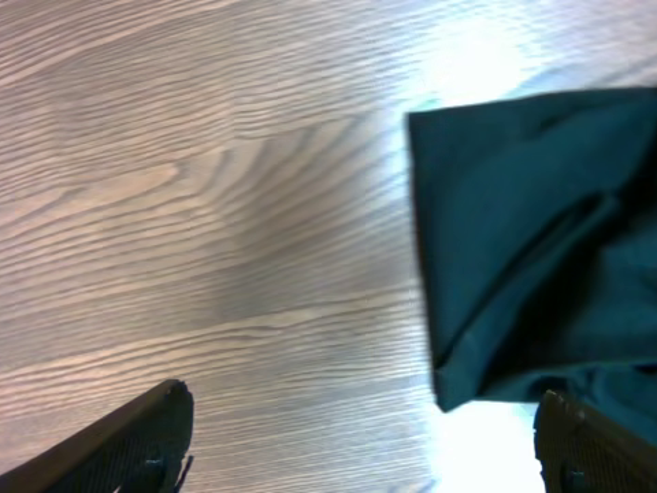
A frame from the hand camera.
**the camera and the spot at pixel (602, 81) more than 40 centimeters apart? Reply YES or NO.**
NO

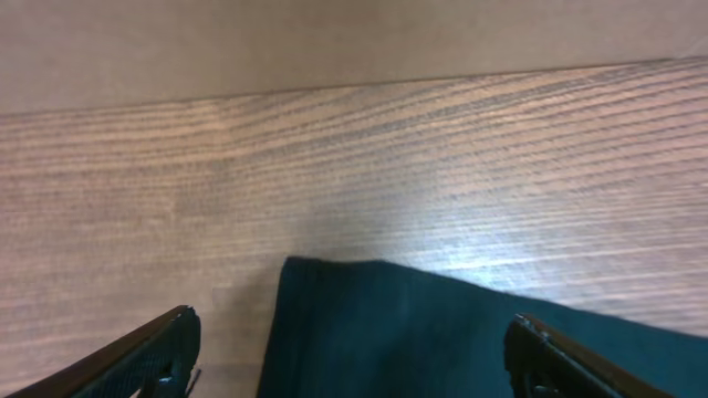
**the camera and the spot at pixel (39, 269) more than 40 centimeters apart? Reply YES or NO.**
NO

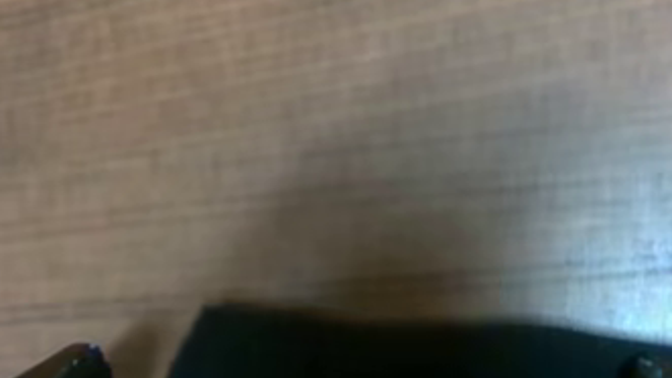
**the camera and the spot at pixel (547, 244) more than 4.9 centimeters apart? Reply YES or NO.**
YES

